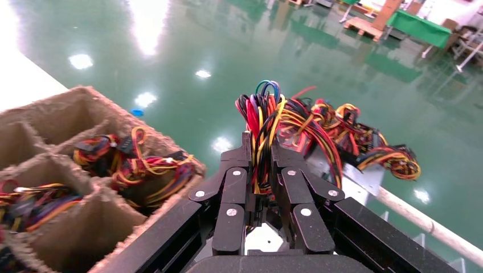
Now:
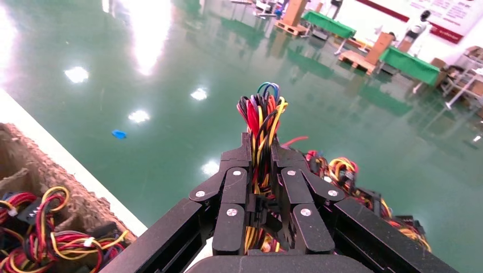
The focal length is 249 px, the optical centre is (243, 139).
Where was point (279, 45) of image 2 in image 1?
[282, 17]
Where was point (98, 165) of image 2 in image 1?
hidden
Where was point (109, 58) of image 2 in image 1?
[117, 40]
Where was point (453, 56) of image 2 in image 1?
[466, 15]
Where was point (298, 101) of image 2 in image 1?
[303, 73]
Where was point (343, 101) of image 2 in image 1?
[349, 70]
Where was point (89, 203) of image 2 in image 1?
[159, 140]
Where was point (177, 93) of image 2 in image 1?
[186, 71]
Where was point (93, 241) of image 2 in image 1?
[172, 160]
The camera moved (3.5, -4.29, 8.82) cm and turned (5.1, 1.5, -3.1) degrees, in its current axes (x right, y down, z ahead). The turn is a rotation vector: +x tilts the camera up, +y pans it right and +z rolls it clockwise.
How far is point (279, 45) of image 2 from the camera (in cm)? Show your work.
Match in image 1: (282, 17)
Lens distortion: small
With the camera's turn undone = (282, 17) rotated by (-5.1, -1.5, 3.1) degrees = (280, 46)
Parallax in x = 280 - 279 = 1 px, too small to triangulate
Depth by eye ≈ 464.2 cm
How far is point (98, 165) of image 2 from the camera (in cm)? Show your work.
Match in image 1: hidden, so can't triangulate
Depth by eye ≈ 143.7 cm
